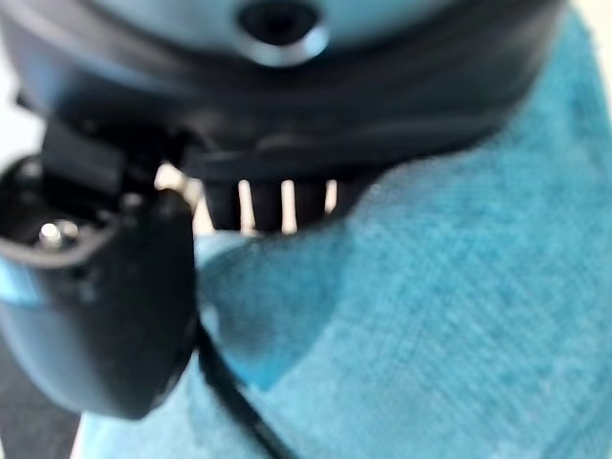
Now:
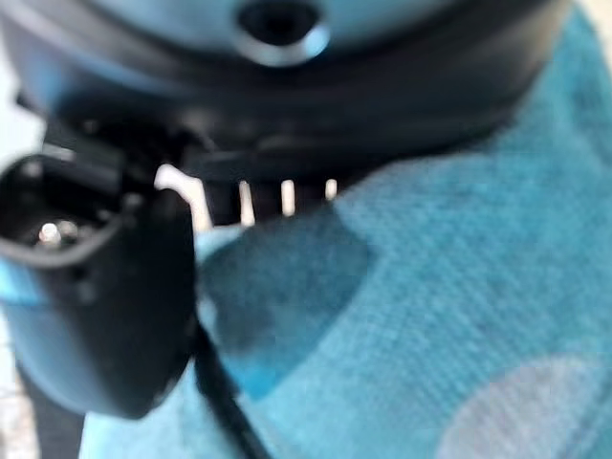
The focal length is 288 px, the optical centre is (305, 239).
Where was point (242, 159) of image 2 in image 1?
on the gripper
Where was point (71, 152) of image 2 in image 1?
moved
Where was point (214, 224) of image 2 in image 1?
on the gripper
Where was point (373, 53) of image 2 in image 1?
on the gripper
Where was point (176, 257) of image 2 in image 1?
on the gripper
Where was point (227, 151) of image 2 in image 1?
on the gripper
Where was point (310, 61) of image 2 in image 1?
on the gripper
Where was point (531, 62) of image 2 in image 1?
on the gripper
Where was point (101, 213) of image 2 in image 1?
on the gripper
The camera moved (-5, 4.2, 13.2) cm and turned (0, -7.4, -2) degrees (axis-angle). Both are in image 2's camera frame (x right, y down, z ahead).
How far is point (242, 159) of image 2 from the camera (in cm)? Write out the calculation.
Same point in image 1: it moves with the camera, so can't triangulate
Depth by eye ≈ 6.7 cm
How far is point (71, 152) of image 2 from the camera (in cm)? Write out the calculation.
Same point in image 1: it moved, so can't triangulate
Depth by eye ≈ 5.2 cm
